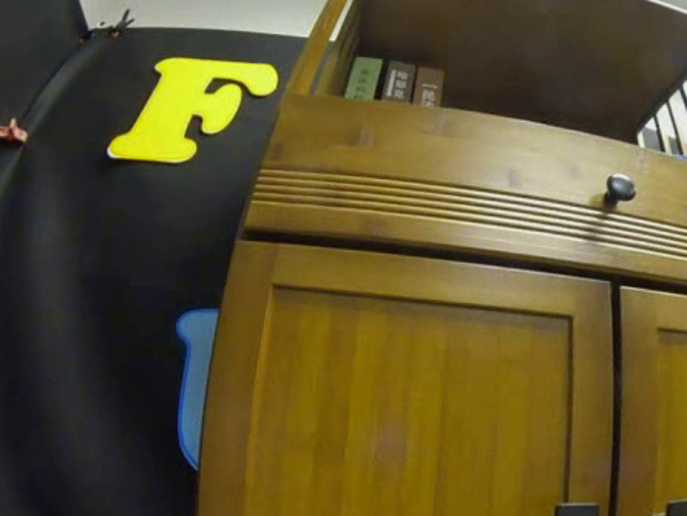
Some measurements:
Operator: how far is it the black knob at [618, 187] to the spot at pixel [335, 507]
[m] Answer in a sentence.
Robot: I'd say 0.343 m.
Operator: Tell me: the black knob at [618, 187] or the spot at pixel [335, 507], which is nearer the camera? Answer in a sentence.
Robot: The closer one is the spot at pixel [335, 507].
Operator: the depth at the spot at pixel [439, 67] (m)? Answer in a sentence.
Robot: That's 0.816 m.
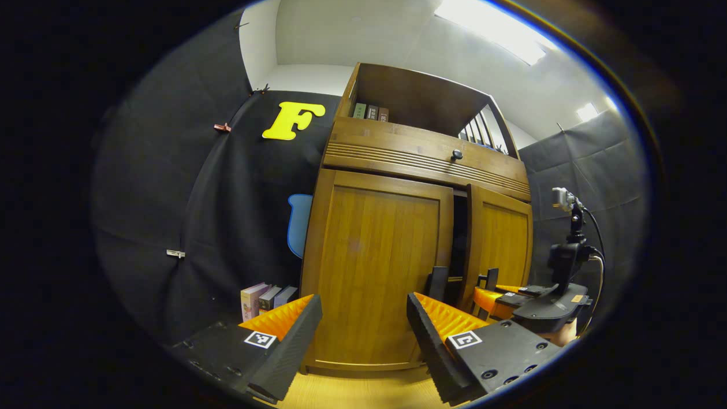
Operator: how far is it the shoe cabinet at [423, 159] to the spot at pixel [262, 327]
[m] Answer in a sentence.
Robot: I'd say 0.402 m.
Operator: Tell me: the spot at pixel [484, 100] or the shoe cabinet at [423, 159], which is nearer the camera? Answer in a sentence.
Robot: The closer one is the shoe cabinet at [423, 159].
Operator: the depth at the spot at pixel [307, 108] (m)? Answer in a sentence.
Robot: That's 0.886 m.
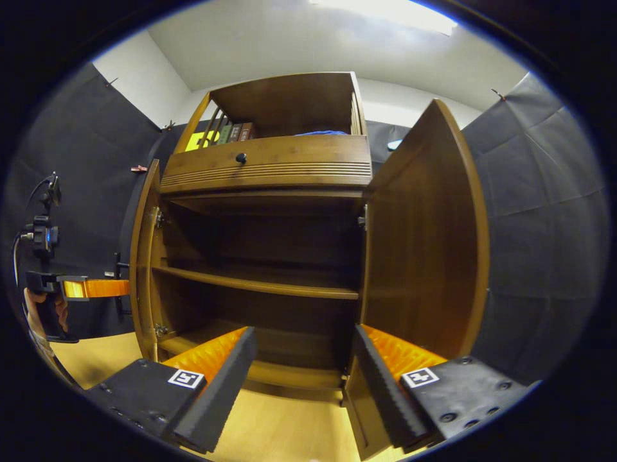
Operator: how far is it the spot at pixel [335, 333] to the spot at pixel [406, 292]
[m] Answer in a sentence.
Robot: I'd say 0.596 m.
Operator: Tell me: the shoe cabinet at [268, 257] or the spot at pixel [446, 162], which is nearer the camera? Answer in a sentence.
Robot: The closer one is the spot at pixel [446, 162].
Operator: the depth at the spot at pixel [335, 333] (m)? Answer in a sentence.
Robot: That's 0.666 m.
